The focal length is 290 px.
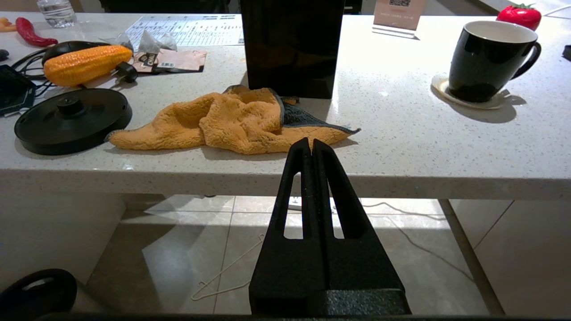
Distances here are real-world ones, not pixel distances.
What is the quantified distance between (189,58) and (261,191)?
1.164 ft

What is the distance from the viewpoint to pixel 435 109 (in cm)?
43.4

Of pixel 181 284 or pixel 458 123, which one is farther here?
pixel 181 284

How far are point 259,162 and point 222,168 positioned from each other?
40 millimetres

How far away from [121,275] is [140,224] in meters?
0.231

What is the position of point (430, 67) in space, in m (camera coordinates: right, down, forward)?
(0.261, -0.177, 0.526)

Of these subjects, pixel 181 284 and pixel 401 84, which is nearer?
pixel 401 84

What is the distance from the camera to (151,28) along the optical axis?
680 millimetres

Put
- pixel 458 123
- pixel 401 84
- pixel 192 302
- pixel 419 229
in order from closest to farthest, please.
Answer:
pixel 458 123
pixel 401 84
pixel 192 302
pixel 419 229

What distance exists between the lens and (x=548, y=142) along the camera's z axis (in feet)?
1.223

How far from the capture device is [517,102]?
1.455 ft

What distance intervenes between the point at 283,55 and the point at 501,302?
1.194 meters

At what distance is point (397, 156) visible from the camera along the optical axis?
1.166ft

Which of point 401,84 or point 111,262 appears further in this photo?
point 111,262

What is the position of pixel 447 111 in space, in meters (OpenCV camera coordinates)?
(0.238, -0.079, 0.428)

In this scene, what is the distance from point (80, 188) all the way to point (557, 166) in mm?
546

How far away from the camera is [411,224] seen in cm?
128.6

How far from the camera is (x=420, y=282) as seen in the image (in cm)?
111.6

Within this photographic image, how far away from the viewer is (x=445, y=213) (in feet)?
4.331

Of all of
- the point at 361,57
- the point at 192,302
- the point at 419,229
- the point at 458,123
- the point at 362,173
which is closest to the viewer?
the point at 362,173

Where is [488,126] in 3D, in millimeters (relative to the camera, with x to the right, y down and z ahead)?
(280, -52, 400)

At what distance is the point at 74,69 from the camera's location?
416 millimetres

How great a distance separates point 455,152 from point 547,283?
0.805m
